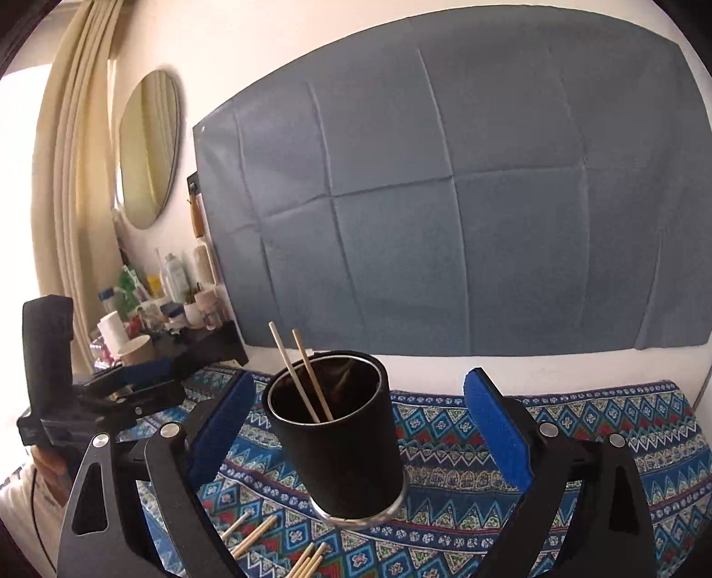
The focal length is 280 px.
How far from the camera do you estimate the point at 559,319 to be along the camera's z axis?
0.369m

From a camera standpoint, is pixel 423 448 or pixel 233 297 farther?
pixel 233 297

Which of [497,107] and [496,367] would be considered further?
[496,367]

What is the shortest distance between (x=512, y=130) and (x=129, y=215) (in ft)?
4.143

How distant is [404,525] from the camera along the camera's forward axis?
8.18 inches

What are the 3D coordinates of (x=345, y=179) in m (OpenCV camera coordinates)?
(-0.017, -0.187, 0.449)

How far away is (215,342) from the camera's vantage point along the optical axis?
661mm

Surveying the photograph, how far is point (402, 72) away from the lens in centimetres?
34.3

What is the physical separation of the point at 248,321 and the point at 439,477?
594 mm

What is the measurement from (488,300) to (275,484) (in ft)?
1.367

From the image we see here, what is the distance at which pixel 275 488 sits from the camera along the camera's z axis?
0.277 m

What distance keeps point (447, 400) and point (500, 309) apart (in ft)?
0.560

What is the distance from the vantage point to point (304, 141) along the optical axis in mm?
456

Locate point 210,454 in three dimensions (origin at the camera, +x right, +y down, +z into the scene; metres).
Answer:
(-0.045, 0.051, 0.066)

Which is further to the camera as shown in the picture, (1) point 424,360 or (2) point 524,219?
(1) point 424,360

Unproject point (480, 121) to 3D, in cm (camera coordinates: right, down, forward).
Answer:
(18.3, -24.9, 32.7)

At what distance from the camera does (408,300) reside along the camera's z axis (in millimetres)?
478

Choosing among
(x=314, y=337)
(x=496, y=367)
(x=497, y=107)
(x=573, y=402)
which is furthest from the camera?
(x=314, y=337)

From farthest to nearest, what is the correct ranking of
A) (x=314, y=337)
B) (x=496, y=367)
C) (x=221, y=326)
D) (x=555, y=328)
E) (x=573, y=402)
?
(x=221, y=326) > (x=314, y=337) > (x=496, y=367) > (x=555, y=328) > (x=573, y=402)

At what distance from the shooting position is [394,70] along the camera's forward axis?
1.135 ft

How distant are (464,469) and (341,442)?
188mm

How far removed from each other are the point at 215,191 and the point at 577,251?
755mm

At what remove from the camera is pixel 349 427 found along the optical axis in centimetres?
18.0
